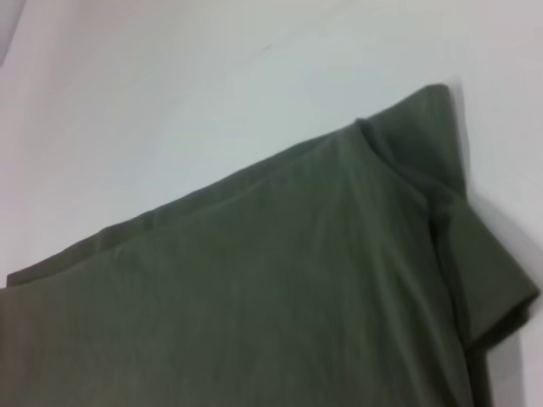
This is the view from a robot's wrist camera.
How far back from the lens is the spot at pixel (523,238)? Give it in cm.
Approximately 23.8 cm
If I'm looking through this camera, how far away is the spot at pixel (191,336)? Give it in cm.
Approximately 35.6 cm
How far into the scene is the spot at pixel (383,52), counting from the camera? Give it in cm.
Approximately 34.3 cm
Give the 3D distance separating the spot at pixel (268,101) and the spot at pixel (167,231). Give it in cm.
Approximately 13.4 cm
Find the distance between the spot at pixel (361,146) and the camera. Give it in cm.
Approximately 31.9 cm
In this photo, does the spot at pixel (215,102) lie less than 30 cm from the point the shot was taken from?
Nope
